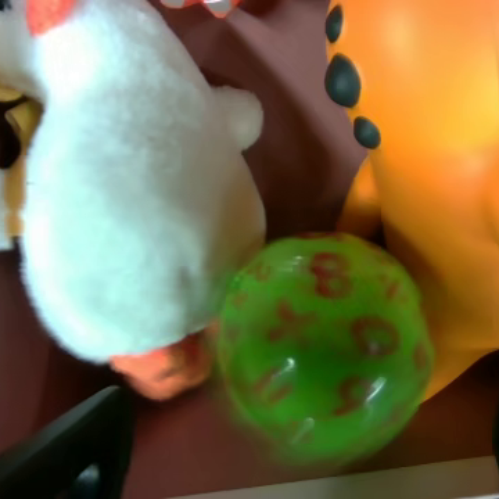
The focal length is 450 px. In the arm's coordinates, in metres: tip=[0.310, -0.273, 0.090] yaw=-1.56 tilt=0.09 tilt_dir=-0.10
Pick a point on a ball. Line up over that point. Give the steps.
Ball: at (325, 354)
Spot straight below the gripper: (310, 356)
Error right in the image ~ 0.003 m
Error up in the image ~ 0.000 m
Image right, in the arm's axes = (cos(yaw), sin(yaw)) = (cos(-1.56), sin(-1.56)) = (0.011, -1.000)
Image up, in the arm's axes = (-sin(yaw), cos(yaw)) = (1.000, 0.011)
Move = error right * image right + error up * image up = 0.003 * (0.011, -1.000) + 0.000 * (1.000, 0.011) = (0.000, -0.003) m
Goal = tip + move = (0.310, -0.273) + (0.000, -0.003) = (0.310, -0.276) m
Distance to move = sqrt(0.000**2 + (-0.003)**2) = 0.003 m
Lined up before the move (within 0.02 m)? 0.003 < 0.02, so yes
